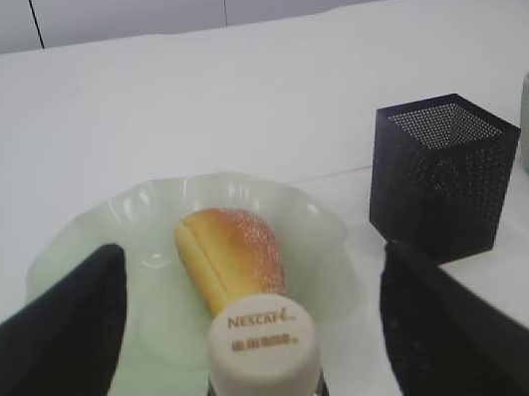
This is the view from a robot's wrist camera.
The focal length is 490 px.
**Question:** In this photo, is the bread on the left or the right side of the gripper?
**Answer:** left

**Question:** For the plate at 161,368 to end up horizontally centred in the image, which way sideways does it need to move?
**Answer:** right

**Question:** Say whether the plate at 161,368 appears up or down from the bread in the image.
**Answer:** down

